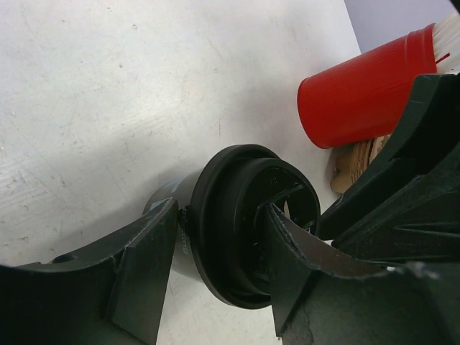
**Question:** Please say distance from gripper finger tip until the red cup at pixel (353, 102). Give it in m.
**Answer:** about 0.25 meters

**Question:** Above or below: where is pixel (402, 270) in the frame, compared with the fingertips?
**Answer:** below

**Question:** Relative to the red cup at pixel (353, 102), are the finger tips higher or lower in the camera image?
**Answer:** lower

